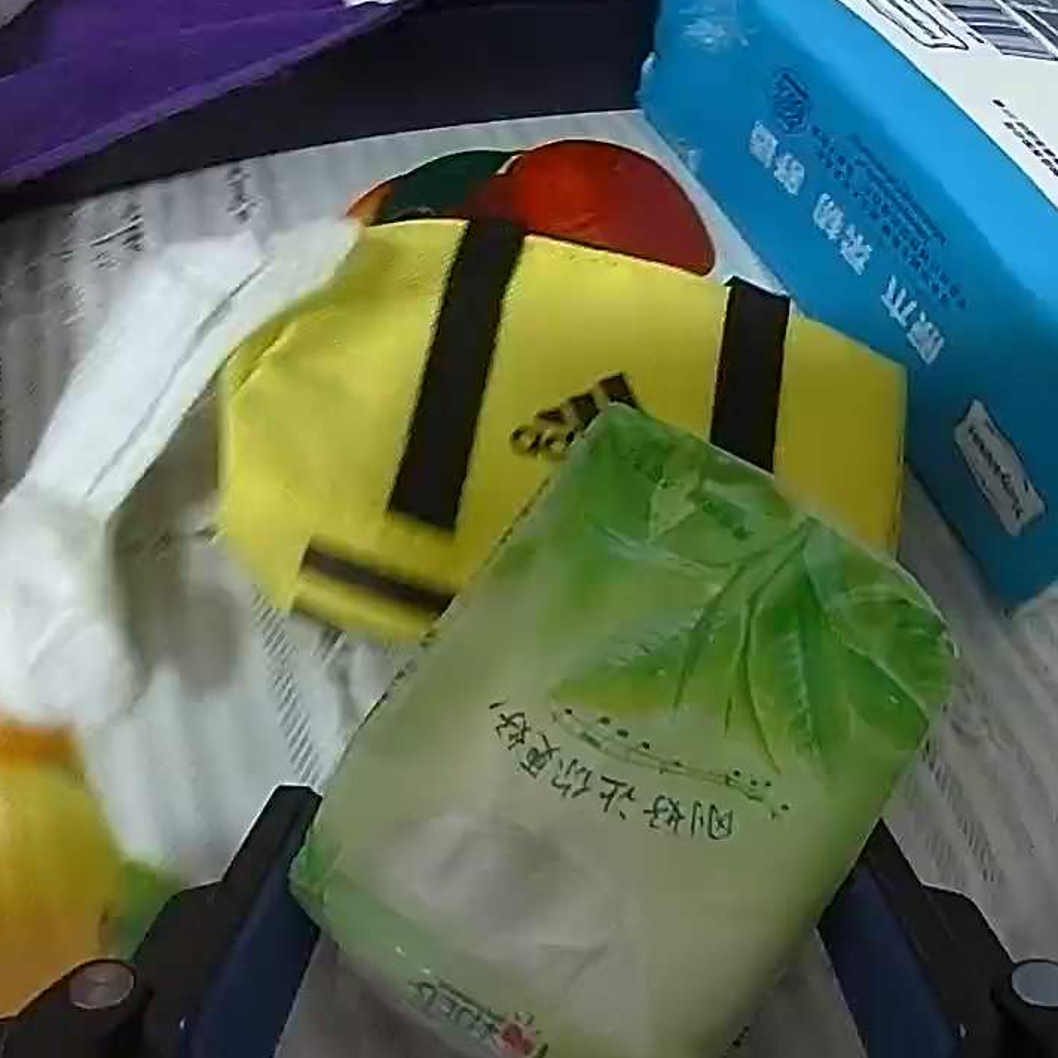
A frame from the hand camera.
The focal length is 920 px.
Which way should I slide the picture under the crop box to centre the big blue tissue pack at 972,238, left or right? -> left
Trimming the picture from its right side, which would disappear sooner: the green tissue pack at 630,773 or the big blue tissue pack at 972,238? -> the big blue tissue pack
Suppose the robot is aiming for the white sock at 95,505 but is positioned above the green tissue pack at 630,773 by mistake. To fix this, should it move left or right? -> left
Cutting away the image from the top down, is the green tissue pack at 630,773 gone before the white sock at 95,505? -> no
